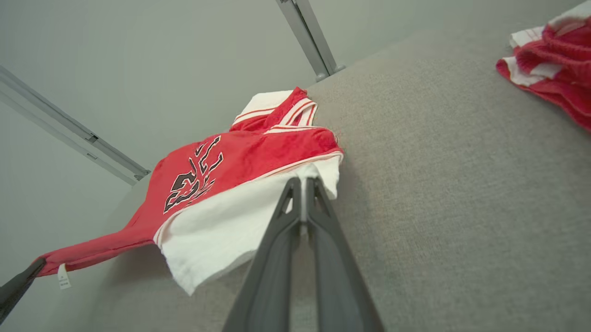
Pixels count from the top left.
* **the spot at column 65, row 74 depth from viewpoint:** 0.76 m
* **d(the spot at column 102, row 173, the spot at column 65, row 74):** 0.39 m
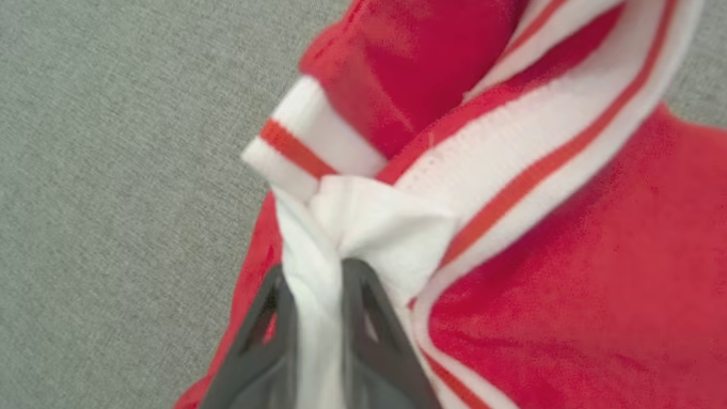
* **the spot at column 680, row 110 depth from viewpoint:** 0.16 m
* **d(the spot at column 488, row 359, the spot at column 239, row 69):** 0.14 m
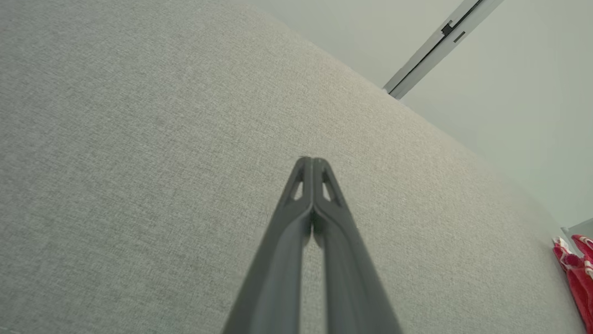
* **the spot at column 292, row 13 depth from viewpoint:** 0.74 m
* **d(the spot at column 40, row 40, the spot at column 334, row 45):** 0.71 m
